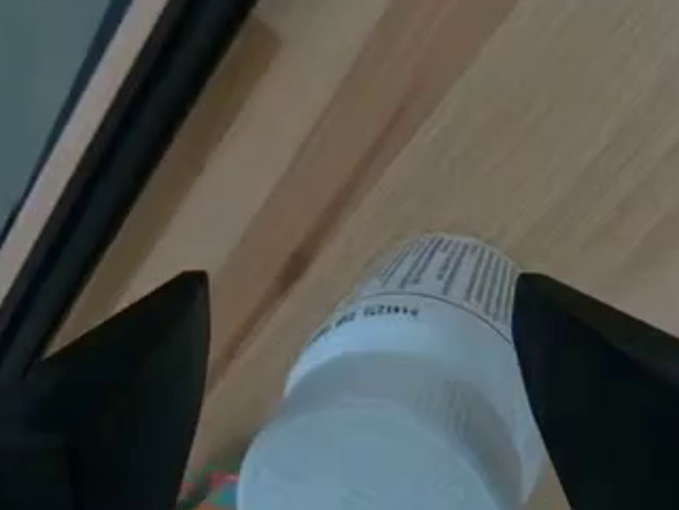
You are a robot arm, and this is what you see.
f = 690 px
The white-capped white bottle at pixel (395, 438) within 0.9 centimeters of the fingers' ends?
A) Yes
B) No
B

